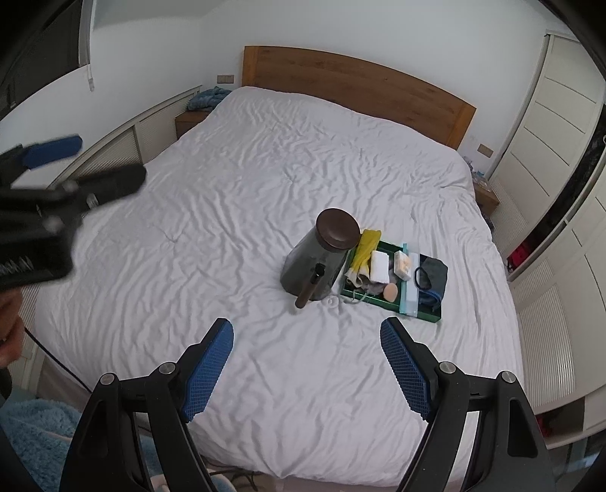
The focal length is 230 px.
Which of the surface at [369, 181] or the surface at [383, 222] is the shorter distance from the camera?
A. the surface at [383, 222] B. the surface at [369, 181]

A.

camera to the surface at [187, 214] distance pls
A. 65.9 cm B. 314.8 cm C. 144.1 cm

A.

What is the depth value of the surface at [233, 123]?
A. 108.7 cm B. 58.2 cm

A.

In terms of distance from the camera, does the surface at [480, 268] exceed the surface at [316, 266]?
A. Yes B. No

A.

